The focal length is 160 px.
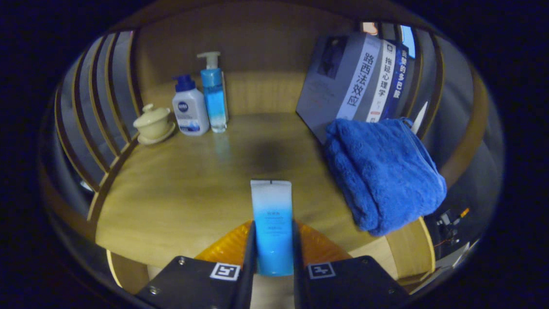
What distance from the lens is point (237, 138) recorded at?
282mm

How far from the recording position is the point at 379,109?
0.225 metres

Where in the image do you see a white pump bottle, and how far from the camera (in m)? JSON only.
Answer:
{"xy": [190, 108], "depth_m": 0.237}

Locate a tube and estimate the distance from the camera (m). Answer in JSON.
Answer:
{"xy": [272, 216], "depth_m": 0.127}

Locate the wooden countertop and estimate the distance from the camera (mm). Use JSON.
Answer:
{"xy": [180, 187], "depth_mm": 181}

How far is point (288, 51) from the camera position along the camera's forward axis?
0.904 ft

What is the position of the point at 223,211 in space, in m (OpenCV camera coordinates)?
(-0.057, 0.072, 0.161)

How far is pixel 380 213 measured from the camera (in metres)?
0.119

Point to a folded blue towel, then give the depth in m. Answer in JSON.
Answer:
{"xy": [383, 170], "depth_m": 0.139}

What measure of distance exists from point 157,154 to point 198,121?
10.3 cm

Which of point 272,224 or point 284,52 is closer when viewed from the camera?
point 272,224

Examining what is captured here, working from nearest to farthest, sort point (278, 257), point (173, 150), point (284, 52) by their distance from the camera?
point (278, 257)
point (173, 150)
point (284, 52)

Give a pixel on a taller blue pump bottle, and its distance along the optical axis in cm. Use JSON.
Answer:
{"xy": [214, 93], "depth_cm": 24.8}

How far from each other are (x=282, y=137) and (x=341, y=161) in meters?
0.135

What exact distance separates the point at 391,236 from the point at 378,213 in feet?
0.224

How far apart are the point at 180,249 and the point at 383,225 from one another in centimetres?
20.9

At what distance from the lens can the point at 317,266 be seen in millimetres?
59

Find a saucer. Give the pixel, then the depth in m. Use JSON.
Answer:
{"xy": [151, 142], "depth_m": 0.239}

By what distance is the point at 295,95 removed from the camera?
35.9 cm

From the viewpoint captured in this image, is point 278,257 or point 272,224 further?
point 272,224

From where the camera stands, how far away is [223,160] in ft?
0.757

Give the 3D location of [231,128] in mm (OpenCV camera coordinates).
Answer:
(-86, -61, 309)

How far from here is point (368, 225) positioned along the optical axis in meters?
0.128
